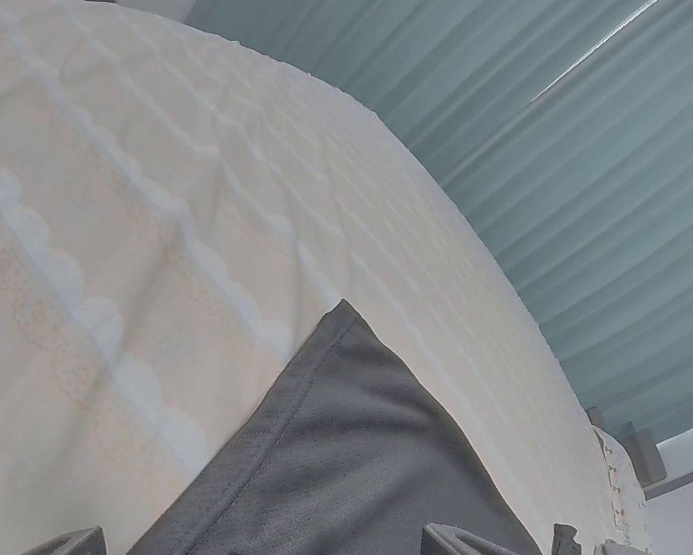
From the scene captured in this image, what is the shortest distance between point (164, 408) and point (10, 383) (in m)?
0.057

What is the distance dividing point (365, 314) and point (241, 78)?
38.5 centimetres

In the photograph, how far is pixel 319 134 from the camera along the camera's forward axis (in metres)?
0.511

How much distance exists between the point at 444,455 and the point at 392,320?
0.116 meters

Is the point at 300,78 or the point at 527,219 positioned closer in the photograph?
the point at 300,78

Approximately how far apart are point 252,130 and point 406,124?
4.366 feet

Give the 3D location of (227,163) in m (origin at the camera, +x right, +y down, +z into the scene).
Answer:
(-0.088, -0.091, 0.258)

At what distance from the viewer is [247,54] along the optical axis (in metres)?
0.570

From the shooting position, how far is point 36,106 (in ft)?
0.500

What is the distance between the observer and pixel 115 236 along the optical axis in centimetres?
14.0

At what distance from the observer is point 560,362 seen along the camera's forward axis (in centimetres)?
152.9

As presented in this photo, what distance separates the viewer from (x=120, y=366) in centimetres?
10.6

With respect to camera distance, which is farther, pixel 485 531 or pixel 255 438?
pixel 485 531

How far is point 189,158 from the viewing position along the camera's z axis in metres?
0.227

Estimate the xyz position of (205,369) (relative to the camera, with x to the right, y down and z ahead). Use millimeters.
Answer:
(-60, 38, 134)

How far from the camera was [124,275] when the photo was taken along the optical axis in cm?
13.1

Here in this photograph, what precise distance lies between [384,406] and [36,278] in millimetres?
194

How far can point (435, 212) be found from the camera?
0.820 meters

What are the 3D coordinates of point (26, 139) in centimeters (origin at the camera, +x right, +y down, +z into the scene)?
(-16.0, -8.7, 13.3)

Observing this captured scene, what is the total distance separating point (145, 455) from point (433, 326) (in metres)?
0.313

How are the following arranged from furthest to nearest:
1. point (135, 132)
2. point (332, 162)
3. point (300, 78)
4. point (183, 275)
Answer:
1. point (300, 78)
2. point (332, 162)
3. point (135, 132)
4. point (183, 275)

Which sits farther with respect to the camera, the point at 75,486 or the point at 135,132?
the point at 135,132

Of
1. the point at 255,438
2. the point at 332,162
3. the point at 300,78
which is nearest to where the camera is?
the point at 255,438
